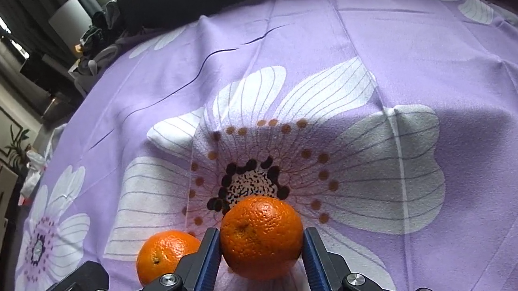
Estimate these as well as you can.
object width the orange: 1.5 in.
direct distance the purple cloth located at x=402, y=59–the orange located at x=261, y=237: 7.5 in.
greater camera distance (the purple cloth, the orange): The purple cloth.
